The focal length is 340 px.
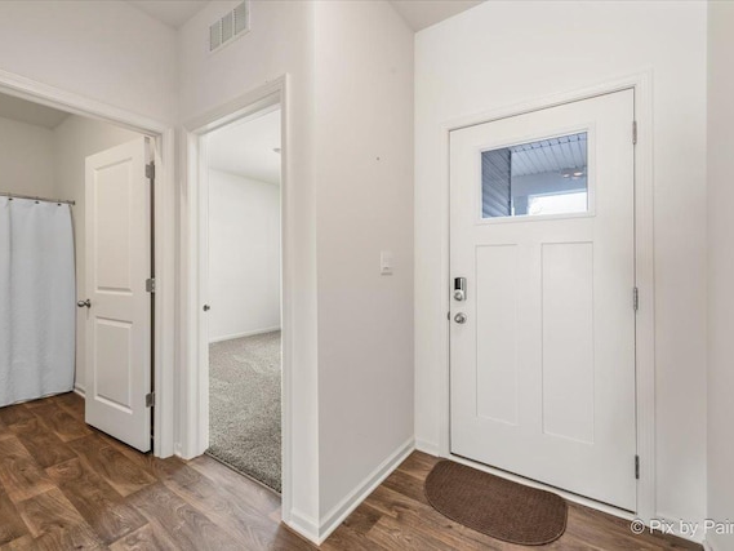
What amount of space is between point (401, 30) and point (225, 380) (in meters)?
3.52

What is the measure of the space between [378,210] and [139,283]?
1623 mm

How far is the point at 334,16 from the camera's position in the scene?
1658 millimetres

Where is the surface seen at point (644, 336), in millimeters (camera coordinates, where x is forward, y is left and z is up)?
(1591, -1281, -280)

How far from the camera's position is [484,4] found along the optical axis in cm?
200

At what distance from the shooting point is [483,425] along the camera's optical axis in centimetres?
206

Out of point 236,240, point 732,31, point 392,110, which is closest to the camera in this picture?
point 732,31

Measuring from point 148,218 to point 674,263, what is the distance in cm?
288

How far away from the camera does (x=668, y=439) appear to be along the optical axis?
1541mm

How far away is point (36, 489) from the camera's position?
1.88m

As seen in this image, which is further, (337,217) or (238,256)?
(238,256)

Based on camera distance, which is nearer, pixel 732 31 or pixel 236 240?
pixel 732 31

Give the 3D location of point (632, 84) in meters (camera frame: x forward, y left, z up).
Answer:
(1.60, -1.24, 0.89)

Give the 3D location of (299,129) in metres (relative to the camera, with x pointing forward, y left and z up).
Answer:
(1.61, 0.31, 0.68)

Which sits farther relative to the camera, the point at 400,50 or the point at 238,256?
the point at 238,256

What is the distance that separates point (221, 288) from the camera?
18.4ft

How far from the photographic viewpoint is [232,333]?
5.78 metres

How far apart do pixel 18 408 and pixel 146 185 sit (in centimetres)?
249

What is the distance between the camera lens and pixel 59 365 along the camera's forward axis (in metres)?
3.35

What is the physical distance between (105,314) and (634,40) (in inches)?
139

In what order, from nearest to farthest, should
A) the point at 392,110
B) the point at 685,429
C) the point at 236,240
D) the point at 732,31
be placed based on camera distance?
the point at 732,31
the point at 685,429
the point at 392,110
the point at 236,240

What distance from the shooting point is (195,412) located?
7.25ft

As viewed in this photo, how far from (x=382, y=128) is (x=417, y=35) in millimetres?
831
